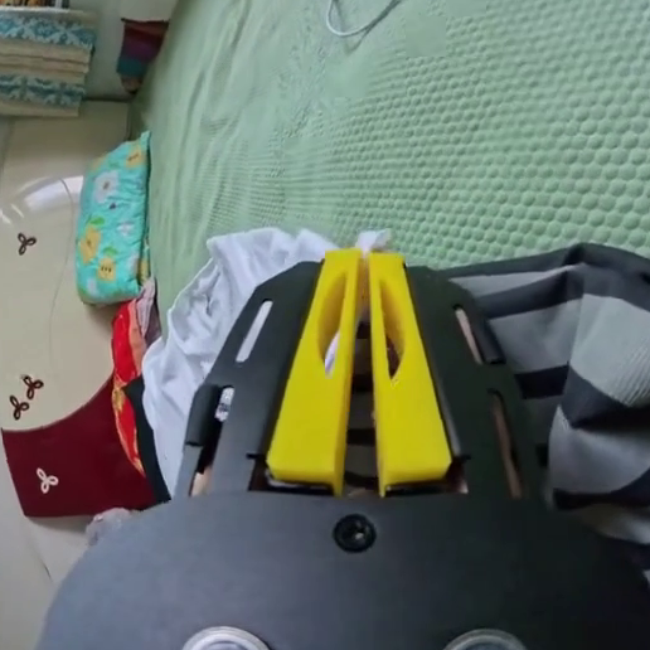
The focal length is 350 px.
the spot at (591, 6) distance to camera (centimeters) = 7.9
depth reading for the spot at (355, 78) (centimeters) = 20.7
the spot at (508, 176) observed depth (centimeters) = 13.2
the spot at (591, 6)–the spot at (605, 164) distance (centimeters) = 7.6
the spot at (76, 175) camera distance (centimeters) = 106.5
